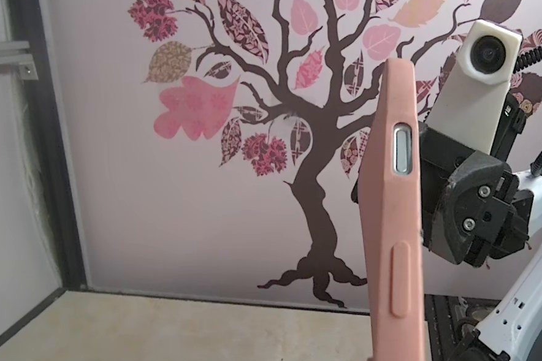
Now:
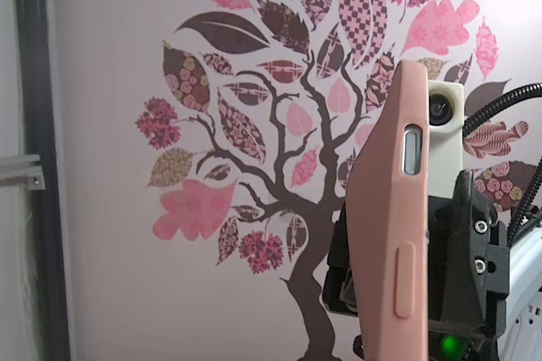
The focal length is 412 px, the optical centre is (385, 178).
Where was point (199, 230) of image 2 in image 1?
[201, 130]
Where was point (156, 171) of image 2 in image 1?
[154, 65]
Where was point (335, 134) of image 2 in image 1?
[342, 34]
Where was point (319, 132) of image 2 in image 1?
[325, 31]
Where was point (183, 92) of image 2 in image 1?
out of view
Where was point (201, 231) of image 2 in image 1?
[203, 131]
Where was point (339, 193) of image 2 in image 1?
[344, 100]
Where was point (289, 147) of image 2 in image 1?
[293, 46]
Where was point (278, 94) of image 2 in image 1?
out of view
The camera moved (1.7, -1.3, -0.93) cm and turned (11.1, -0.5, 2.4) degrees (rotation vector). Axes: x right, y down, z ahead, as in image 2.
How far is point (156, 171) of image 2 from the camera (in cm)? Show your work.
In image 1: (154, 65)
Lens distortion: small, but non-square pixels can throw off triangulation
Estimated depth ~ 76.8 cm
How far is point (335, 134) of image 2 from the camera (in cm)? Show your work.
In image 1: (342, 34)
Lens distortion: small, but non-square pixels can throw off triangulation
Estimated depth ~ 75.3 cm
